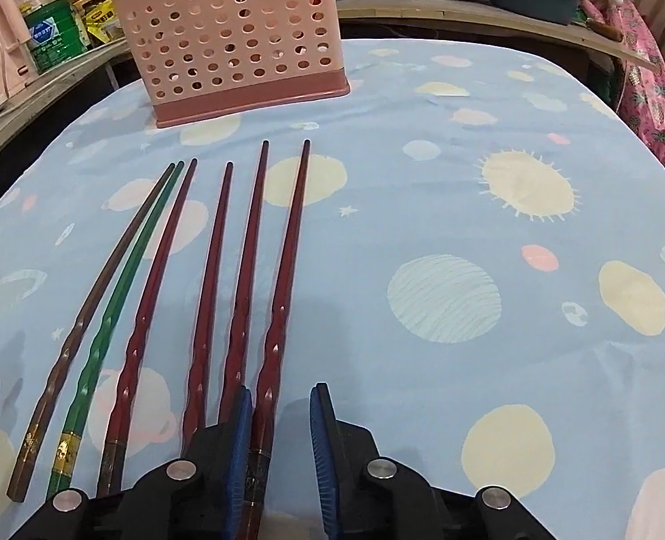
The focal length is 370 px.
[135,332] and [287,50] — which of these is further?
[287,50]

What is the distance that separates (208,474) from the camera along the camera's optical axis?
0.233 ft

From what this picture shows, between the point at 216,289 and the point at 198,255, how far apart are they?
0.029m

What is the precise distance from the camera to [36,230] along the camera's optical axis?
0.757 ft

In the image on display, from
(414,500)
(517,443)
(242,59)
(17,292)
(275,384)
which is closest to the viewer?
(414,500)

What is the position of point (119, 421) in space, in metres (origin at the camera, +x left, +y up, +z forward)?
(0.084, -0.060, 0.124)

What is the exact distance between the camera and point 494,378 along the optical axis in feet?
0.418

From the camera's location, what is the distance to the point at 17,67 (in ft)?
1.544

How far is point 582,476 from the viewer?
0.316 ft

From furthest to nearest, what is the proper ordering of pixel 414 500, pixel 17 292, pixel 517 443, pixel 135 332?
pixel 17 292
pixel 135 332
pixel 517 443
pixel 414 500

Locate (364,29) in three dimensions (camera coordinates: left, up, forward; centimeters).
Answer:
(-7.1, 42.7, 56.8)

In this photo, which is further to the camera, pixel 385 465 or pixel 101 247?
pixel 101 247

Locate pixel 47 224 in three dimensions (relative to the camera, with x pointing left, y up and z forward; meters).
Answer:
(0.221, 0.042, 0.233)

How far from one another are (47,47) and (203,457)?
89.3 centimetres

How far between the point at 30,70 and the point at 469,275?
86.8 centimetres

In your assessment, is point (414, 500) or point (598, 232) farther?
point (598, 232)

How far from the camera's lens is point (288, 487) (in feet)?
0.353

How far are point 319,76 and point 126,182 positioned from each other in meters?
0.184

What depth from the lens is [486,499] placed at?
0.213ft

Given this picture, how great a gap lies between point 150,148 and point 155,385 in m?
0.227

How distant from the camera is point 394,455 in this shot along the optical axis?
113mm

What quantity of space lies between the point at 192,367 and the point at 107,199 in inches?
6.90

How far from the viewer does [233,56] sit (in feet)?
0.898
